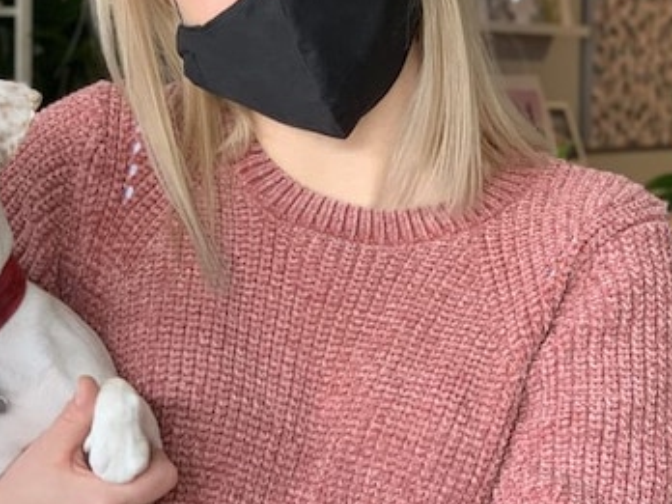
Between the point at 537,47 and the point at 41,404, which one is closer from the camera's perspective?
the point at 41,404

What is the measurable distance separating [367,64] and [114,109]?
9.1 inches

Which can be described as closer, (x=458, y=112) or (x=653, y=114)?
(x=458, y=112)

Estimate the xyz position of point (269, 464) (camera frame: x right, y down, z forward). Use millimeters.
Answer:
(-47, 149, 1467)

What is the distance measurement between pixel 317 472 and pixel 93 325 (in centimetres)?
22

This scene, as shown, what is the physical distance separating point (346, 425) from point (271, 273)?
13 cm

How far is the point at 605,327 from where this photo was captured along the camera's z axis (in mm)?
1363

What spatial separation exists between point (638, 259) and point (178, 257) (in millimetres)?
342

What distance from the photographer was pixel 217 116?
1588 mm

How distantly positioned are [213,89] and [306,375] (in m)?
0.22

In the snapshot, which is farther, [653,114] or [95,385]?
[653,114]

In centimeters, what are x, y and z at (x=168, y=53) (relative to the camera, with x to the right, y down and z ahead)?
(-13, -15, 157)

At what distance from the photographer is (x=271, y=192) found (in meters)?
1.54

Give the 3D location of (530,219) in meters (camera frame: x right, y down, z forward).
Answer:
(0.13, -0.02, 1.45)

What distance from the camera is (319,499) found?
1440 millimetres

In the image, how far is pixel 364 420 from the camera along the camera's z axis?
4.74 feet

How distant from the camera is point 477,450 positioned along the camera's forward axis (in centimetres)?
140

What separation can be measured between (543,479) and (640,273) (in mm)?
159

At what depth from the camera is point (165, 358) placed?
1.51 m

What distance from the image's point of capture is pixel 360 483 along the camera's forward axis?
1429mm

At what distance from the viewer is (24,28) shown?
17.7 ft
